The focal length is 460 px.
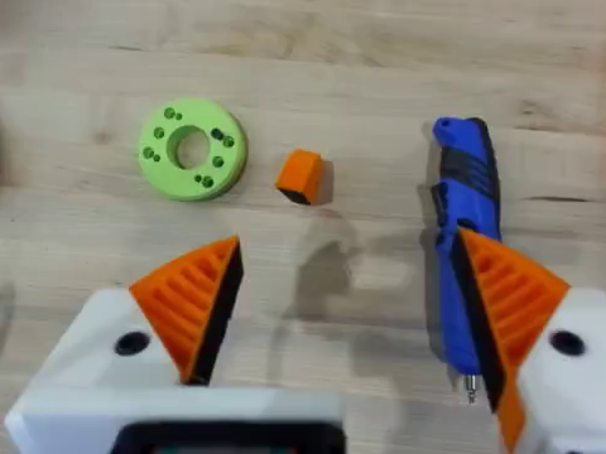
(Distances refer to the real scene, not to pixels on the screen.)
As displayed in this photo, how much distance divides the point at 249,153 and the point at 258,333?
158 millimetres

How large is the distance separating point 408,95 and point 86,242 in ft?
1.03

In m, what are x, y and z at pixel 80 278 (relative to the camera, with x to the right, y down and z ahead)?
(-0.196, 0.045, 0.424)

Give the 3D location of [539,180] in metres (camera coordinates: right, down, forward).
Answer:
(0.204, -0.040, 0.383)

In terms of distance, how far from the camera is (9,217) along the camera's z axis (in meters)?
0.43

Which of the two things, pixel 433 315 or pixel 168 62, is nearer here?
pixel 433 315

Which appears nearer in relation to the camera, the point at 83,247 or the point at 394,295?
the point at 394,295

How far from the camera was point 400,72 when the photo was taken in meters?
0.40

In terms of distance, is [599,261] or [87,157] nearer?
[599,261]

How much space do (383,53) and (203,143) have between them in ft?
0.59

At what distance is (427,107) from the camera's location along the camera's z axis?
1.307ft

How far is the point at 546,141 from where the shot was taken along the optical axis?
1.263ft

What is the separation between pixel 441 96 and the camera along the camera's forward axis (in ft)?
1.30

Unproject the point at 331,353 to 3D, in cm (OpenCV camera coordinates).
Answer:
(2.5, 10.8, 39.4)

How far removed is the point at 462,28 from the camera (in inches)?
15.74

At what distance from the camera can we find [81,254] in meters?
0.42

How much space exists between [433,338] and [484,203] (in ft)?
0.40

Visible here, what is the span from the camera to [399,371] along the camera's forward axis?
38.6cm

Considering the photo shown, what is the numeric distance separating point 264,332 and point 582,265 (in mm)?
276

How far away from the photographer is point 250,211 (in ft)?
1.34

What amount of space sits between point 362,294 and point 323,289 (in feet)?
0.11
